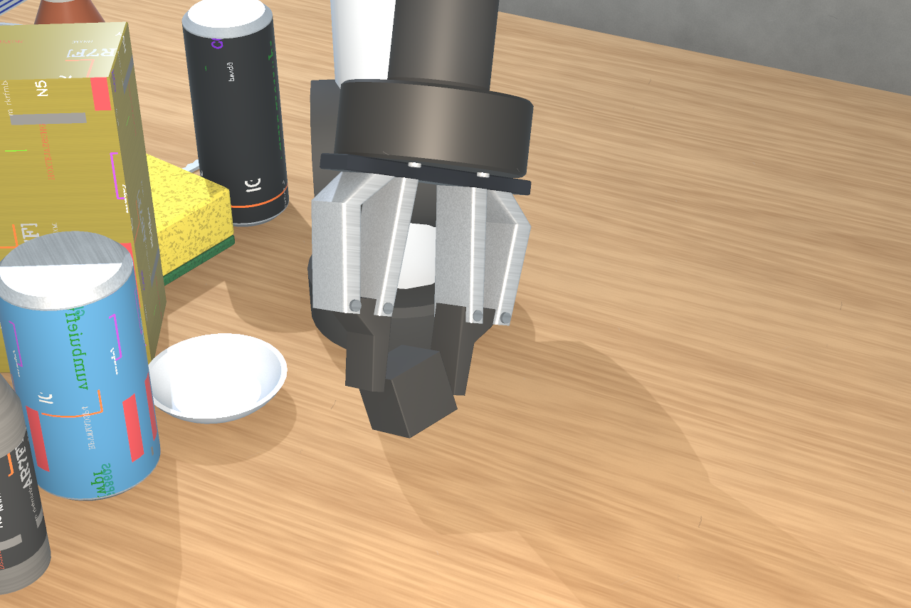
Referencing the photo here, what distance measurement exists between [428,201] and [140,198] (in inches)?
6.14

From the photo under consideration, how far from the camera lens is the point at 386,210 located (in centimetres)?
69.4

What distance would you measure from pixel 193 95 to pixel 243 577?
34.1cm

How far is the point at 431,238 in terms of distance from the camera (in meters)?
0.98

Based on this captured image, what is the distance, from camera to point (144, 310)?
0.98 meters

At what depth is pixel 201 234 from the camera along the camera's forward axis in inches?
42.37

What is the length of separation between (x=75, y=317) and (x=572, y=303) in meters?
0.31

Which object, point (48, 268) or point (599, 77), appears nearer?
point (48, 268)

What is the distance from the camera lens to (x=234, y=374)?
986mm

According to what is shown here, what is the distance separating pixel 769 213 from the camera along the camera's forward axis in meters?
1.12

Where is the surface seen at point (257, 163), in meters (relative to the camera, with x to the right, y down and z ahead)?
(-0.119, -0.085, 1.095)

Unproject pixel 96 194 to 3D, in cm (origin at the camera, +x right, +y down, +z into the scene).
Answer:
(-18.5, -5.7, 93.7)

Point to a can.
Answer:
[80, 364]

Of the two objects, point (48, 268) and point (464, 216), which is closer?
point (464, 216)

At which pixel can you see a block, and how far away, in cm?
(411, 393), 69.9 cm

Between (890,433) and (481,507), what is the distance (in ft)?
0.71

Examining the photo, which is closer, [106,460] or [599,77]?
[106,460]

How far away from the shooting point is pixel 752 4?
4.148 ft

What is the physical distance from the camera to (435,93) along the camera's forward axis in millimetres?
673
